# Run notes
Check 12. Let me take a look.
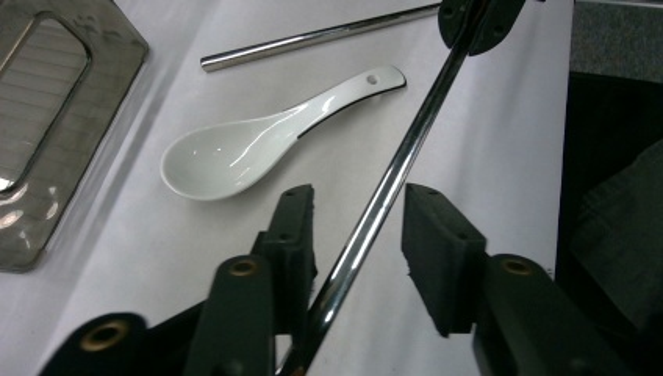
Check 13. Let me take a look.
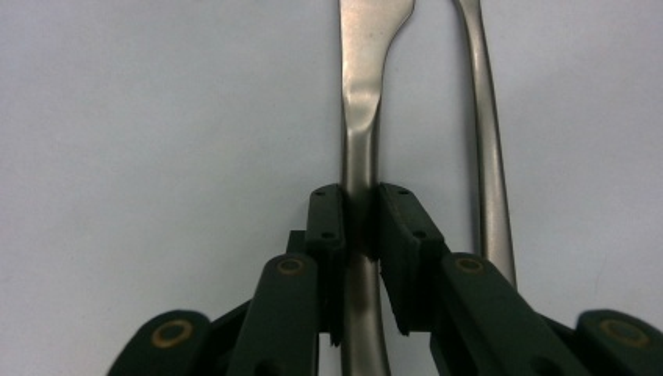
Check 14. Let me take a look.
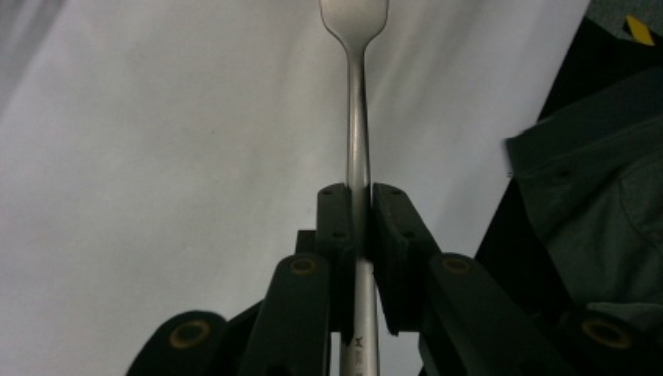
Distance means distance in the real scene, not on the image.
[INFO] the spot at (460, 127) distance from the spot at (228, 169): 4.6 inches
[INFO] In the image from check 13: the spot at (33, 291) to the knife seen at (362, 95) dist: 5.0 inches
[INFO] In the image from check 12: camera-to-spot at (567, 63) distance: 7.3 inches
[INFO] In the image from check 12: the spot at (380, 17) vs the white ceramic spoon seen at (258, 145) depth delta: 1.2 inches
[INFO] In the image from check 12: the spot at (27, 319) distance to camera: 6.6 inches
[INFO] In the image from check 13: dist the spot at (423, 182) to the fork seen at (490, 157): 0.8 inches
